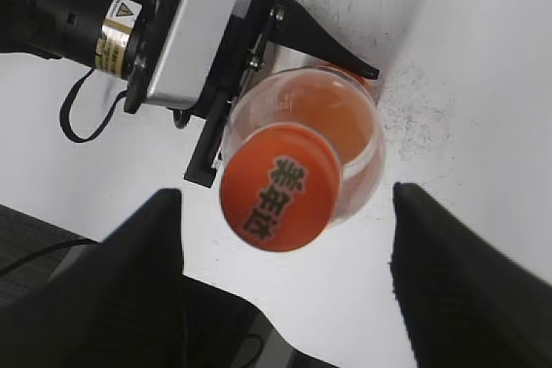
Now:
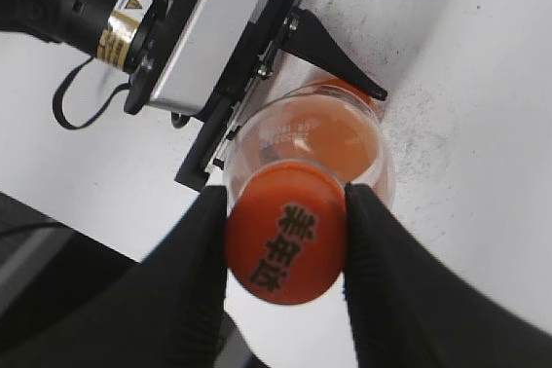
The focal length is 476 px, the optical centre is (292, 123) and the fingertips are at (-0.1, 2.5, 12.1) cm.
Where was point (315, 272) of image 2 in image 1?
[306, 220]
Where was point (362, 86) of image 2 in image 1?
[354, 67]
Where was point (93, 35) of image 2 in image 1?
[89, 45]
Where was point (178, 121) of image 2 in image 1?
[180, 121]
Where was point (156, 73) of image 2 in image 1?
[150, 70]
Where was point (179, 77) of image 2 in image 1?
[172, 71]
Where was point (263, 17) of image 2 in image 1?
[250, 11]
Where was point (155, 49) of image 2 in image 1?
[147, 48]
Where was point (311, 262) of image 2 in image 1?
[301, 211]
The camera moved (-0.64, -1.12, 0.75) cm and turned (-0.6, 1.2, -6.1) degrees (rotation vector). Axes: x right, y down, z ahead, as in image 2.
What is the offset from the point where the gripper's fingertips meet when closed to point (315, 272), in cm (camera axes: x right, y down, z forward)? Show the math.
Same point in image 1: (306, 220)
Lens distortion: small
Corrected for the turn = (306, 220) rotated by (0.6, -1.2, 6.1) degrees = (286, 215)
Disparity in y = 215 - 272 = -57 px
Pixels from centre = 215 - 123 = 92 px
Depth = (focal length * move down - pixels from centre * move ahead) / disparity = (476 * (-1.12) - 92 * 0.75) / (-57) = (-533.12 - 69) / (-57) = -602.12 / (-57) = 10.6 cm
Right of the camera = (x - centre x) * depth / focal length = (315 - 292) * 10.6 / 476 = 0.5 cm
Down from the camera = (y - centre y) * depth / focal length = (272 - 123) * 10.6 / 476 = 3.3 cm
From the fingertips = (right, down, depth) - fingertips = (0.5, 3.3, 10.6) - (-0.1, 2.5, 12.1) = (0.6, 0.8, -1.5) cm
If I closed now, would that point be between the fingertips? yes
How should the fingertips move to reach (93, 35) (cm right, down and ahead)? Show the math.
Same point in image 1: (89, 45)
Lens distortion: small
Corrected for the turn = (89, 45) rotated by (0.6, -1.2, 6.1) degrees = (87, 17)
Disparity in y = 17 - 35 = -18 px
Pixels from centre = 17 - 123 = -106 px
Depth = (focal length * move down - pixels from centre * move ahead) / disparity = (476 * (-1.12) - (-106) * 0.75) / (-18) = (-533.12 - (-79.5)) / (-18) = -453.62 / (-18) = 25.2 cm
Right of the camera = (x - centre x) * depth / focal length = (93 - 292) * 25.2 / 476 = -10.5 cm
Down from the camera = (y - centre y) * depth / focal length = (35 - 123) * 25.2 / 476 = -4.7 cm
From the fingertips = (right, down, depth) - fingertips = (-10.5, -4.7, 25.2) - (-0.1, 2.5, 12.1) = (-10.4, -7.2, 13.1) cm
If I closed now, would that point be between the fingertips? no
